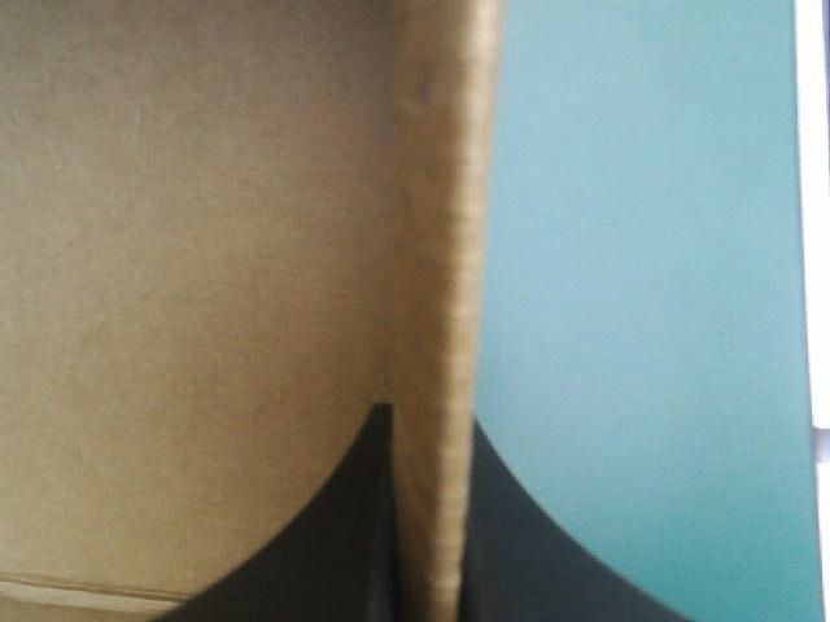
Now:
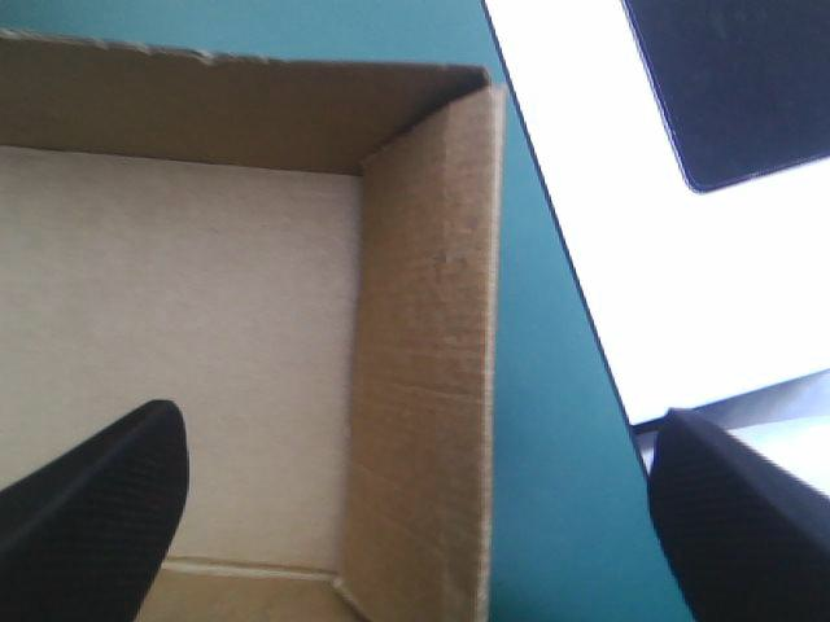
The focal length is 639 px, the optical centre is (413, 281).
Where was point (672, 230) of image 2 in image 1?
out of view
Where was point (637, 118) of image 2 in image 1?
out of view
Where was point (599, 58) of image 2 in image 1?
out of view
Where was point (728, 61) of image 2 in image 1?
out of view
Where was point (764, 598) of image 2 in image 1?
on the gripper
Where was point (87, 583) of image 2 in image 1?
on the gripper
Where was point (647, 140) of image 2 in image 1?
out of view
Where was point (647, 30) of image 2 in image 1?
out of view
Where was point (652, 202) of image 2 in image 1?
out of view
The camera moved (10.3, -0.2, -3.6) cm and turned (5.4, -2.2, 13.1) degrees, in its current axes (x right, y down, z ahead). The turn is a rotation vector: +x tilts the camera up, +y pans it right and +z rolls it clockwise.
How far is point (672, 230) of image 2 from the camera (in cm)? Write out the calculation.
Same point in image 1: out of view, so can't triangulate
Depth ≈ 30.2 cm
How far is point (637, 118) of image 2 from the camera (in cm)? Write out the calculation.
Same point in image 1: out of view, so can't triangulate
Depth ≈ 30.9 cm
